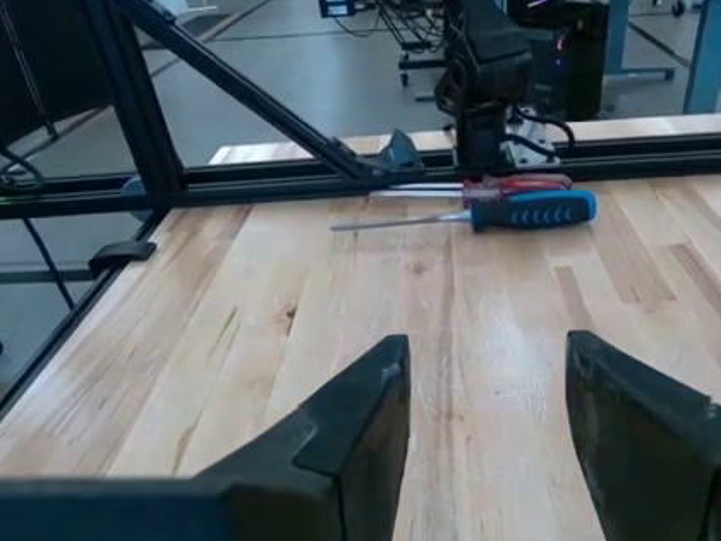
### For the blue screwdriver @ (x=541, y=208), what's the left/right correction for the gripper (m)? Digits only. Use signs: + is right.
0.091

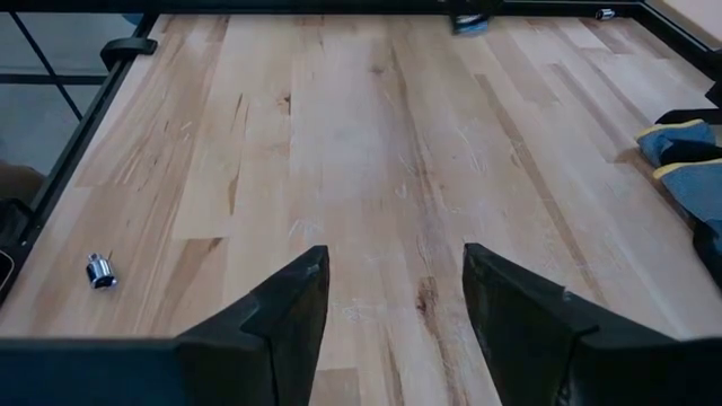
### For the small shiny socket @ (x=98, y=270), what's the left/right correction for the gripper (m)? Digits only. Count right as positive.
-0.191

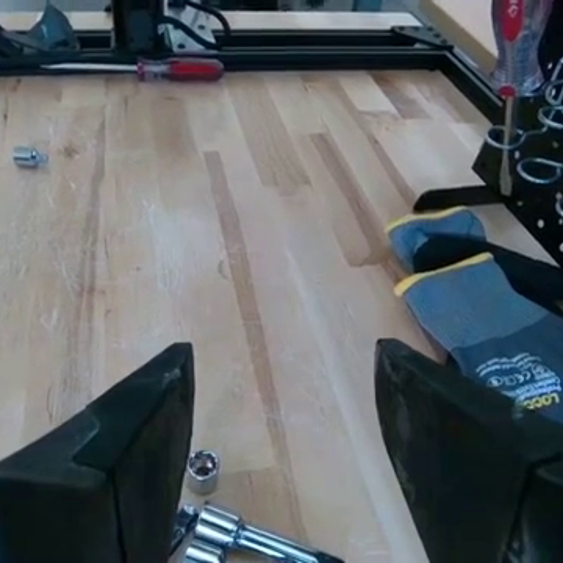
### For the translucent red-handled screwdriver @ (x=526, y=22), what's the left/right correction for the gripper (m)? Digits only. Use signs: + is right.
0.155

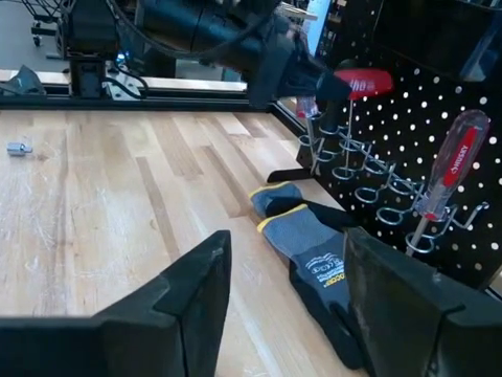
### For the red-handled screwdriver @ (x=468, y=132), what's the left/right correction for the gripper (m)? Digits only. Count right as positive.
0.143

